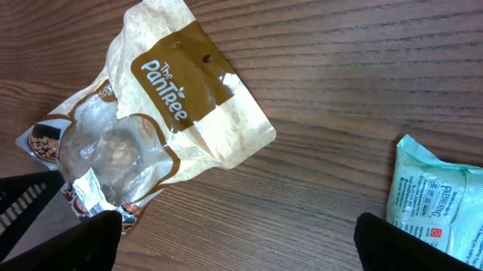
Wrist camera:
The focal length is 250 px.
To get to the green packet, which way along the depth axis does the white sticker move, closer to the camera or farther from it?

Closer

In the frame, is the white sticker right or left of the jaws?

Left

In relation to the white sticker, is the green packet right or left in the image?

Right

